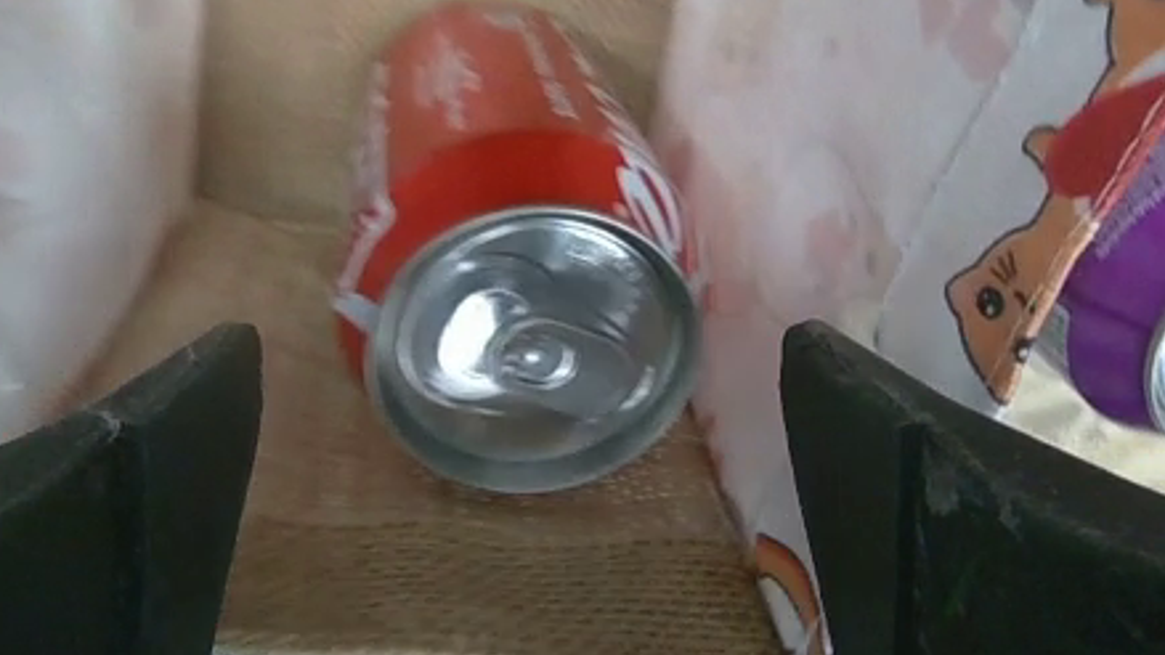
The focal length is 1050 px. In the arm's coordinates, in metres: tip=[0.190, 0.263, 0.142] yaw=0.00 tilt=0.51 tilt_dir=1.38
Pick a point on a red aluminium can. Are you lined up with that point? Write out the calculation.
Red aluminium can: at (518, 282)
Where the gripper would land: (513, 305)
Offset right in the image ≈ 0.001 m
Offset up in the image ≈ 0.004 m
Image right, in the arm's axes = (cos(yaw), sin(yaw)) = (cos(0.00), sin(0.00)) = (1.000, 0.000)
Image up, in the arm's axes = (-sin(yaw), cos(yaw)) = (0.000, 1.000)
Move = offset right × image right + offset up × image up = 0.001 × (1.000, 0.000) + 0.004 × (0.000, 1.000) = (0.001, 0.004) m
New position = tip + move = (0.190, 0.263) + (0.001, 0.004) = (0.191, 0.267) m
Length of the move = √(0.001² + 0.004²) = 0.004 m
Lined up (within 0.02 m)? 0.004 < 0.02, so yes
